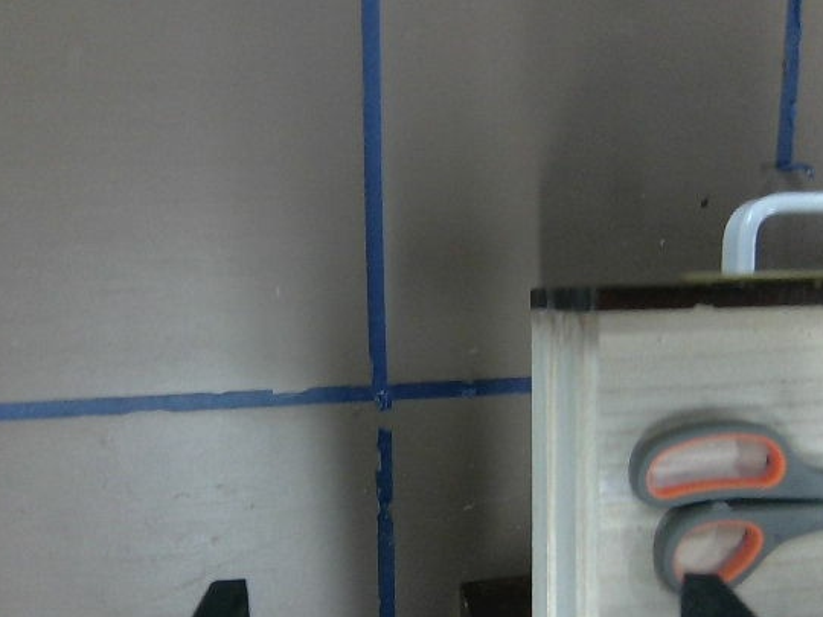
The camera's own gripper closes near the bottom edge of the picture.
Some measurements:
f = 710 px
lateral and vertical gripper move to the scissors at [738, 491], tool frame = right 13.5 cm, down 2.6 cm
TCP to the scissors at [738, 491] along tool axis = 15.4 cm
